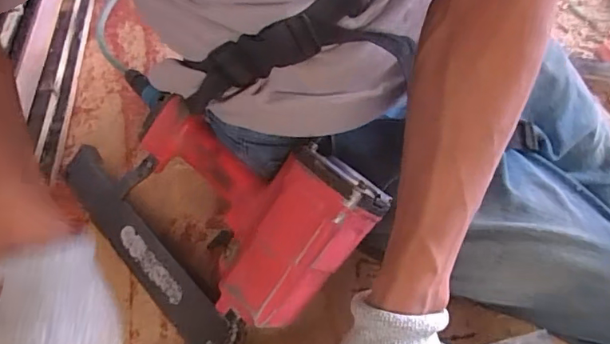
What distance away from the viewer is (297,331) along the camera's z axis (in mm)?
487

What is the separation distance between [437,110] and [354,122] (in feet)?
0.432

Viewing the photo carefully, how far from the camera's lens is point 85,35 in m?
0.750

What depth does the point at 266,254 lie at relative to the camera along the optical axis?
0.418 m

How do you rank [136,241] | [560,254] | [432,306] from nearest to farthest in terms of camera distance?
[432,306] → [560,254] → [136,241]

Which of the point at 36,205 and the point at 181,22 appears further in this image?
the point at 181,22

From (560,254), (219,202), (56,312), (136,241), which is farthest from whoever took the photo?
(219,202)

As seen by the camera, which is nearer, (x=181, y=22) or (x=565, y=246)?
(x=181, y=22)

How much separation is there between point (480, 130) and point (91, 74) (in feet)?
1.884

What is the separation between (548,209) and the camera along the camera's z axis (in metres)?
0.456

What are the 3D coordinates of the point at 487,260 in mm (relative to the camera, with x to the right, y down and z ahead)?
(162, 78, 447)

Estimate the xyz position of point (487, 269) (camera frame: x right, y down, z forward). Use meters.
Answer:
(0.162, 0.086, 0.446)

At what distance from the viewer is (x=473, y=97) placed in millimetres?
318

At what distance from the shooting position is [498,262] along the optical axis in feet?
1.443

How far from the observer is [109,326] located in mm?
339

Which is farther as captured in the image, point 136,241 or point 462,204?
point 136,241

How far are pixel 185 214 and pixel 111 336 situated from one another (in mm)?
248

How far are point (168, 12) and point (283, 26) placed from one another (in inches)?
3.34

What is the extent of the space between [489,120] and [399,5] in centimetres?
14.1

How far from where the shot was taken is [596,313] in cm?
42.4

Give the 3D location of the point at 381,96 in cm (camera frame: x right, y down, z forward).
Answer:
(6.8, -6.7, 45.1)

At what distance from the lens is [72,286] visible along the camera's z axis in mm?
327

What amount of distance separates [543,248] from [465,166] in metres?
0.162
